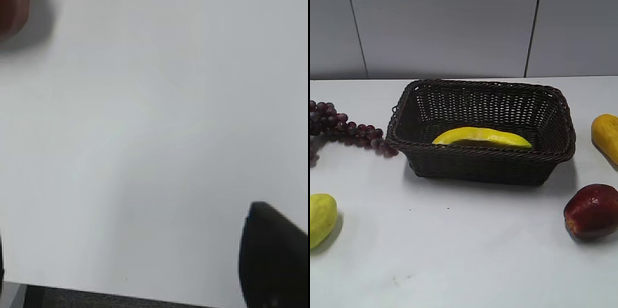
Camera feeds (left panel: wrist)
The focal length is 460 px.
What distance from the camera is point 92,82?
0.891ft

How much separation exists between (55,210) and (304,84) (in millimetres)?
169

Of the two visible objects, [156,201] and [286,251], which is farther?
[156,201]

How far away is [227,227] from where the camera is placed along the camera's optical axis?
0.29 m

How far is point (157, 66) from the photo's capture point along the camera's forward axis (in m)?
0.27

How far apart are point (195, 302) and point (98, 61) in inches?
6.40

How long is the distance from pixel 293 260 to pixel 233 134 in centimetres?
19.5

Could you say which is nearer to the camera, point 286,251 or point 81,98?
point 286,251

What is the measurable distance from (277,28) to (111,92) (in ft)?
0.34

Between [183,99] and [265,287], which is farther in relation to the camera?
[183,99]

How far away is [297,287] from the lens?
3.62 inches

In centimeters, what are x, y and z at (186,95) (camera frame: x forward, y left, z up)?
(27.8, -2.0, 3.5)

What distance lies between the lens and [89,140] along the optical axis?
0.28 metres

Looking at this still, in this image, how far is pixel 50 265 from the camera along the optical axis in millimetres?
285

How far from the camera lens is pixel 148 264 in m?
0.29

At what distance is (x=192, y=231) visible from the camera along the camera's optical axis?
0.29m

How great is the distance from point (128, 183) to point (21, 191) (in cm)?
6.5

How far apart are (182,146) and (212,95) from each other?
0.116 ft

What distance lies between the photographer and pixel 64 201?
0.920ft

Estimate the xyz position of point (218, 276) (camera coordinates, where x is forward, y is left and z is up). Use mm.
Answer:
(297, -41, -77)

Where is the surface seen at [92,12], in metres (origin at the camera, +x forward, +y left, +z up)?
(0.265, 0.036, 0.082)
